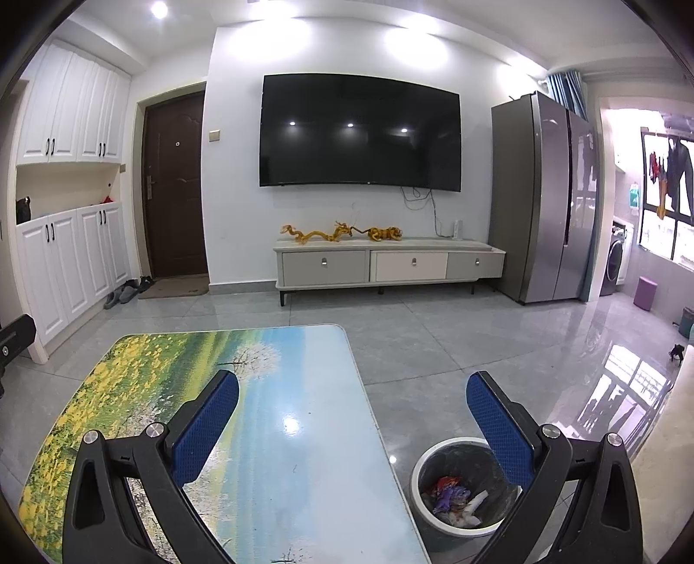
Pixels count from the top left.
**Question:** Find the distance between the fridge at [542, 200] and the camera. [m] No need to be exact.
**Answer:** 1.5

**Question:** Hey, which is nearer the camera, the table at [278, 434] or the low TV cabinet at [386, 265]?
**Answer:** table

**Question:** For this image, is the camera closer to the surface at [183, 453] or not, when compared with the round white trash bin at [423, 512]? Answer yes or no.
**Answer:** Yes.

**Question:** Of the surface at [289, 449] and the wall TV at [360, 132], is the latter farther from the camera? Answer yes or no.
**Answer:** Yes.

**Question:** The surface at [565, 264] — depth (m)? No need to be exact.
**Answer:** 1.8

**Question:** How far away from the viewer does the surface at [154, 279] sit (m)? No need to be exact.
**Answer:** 2.3

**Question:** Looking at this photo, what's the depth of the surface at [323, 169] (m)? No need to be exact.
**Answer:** 1.7

